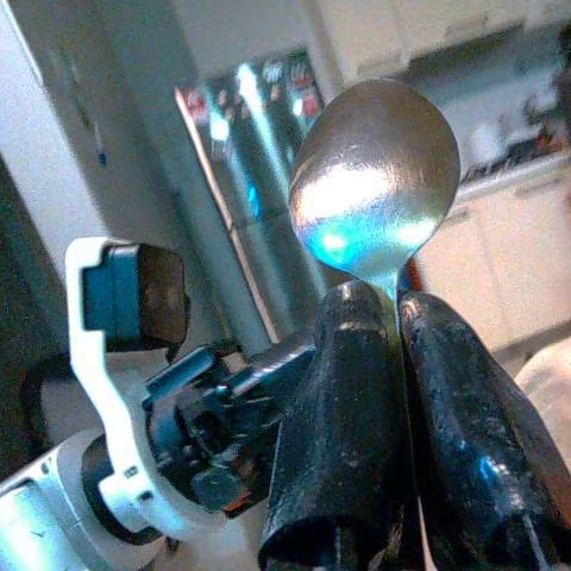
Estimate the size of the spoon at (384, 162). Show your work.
True span ≈ 5.0 cm
Opposite edges: (322, 262), (424, 98)
Span in pixels = sqrt((424 - 322)^2 + (262 - 98)^2) = 193 px
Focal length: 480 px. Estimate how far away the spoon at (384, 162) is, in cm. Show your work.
Distance = focal length * true span / span in pixels = 480 * 5.0 / 193 = 12.4 cm
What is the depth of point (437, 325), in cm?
7.8
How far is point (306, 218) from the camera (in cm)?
12.1
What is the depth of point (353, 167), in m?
0.119
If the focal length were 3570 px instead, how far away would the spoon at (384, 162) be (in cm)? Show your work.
Distance = focal length * true span / span in pixels = 3570 * 5.0 / 193 = 92.5 cm
